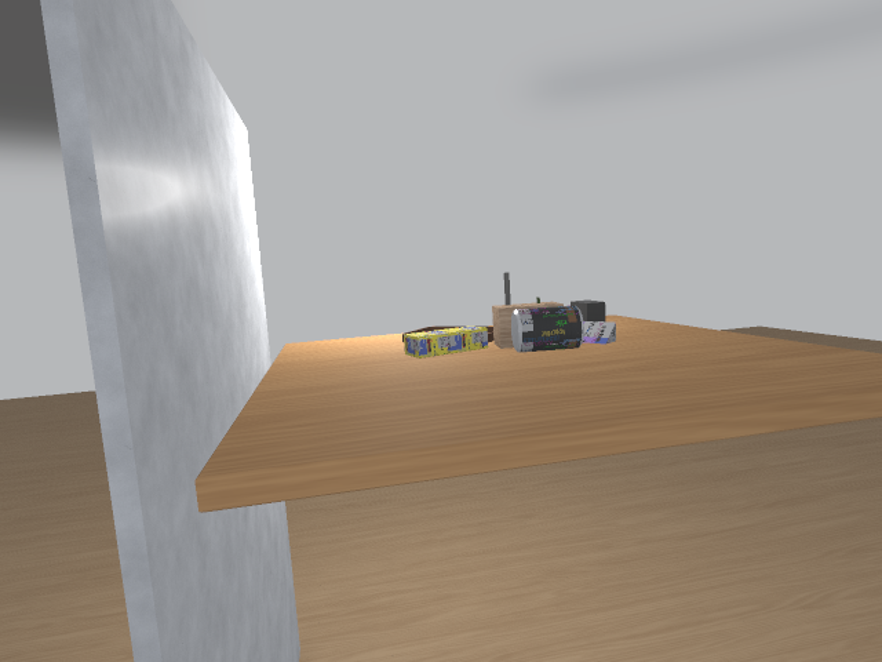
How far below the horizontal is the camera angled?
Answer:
7°
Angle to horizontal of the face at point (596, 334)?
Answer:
44°
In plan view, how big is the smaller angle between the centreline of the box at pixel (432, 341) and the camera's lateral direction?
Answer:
29°
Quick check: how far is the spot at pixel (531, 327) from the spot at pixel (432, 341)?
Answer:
174 mm
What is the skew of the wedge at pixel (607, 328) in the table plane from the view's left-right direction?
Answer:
47°
